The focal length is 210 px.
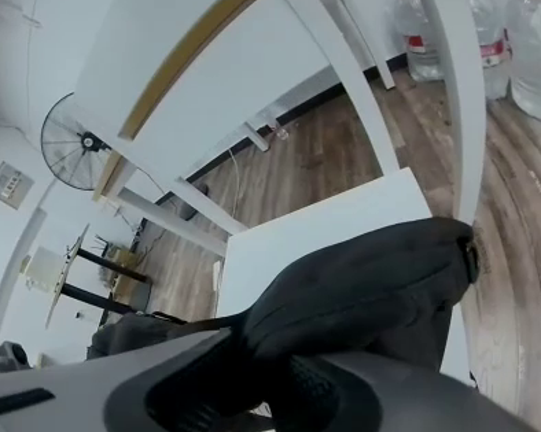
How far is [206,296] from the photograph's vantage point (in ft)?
3.97

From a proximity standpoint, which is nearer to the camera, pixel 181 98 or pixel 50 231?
pixel 181 98

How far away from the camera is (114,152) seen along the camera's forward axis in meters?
0.40

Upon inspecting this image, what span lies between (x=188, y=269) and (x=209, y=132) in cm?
147.2

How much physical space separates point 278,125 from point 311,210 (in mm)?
1236

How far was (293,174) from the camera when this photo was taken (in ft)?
4.03

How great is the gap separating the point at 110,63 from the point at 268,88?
21.1 cm

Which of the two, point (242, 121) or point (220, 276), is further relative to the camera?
point (220, 276)

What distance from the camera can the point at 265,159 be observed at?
1537 millimetres

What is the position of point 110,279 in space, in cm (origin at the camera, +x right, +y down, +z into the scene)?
(-239.9, 93.7, 250.2)

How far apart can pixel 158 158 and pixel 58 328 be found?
3658mm

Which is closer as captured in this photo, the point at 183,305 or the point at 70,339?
the point at 183,305

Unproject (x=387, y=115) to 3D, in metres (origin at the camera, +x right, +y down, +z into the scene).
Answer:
(0.614, -0.519, 0.985)

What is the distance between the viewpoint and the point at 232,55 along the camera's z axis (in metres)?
0.21

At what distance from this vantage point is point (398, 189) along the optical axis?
0.951 ft

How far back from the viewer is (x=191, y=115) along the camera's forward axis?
0.866 feet

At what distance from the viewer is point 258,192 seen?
1.37m

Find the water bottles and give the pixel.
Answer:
(530, 28)
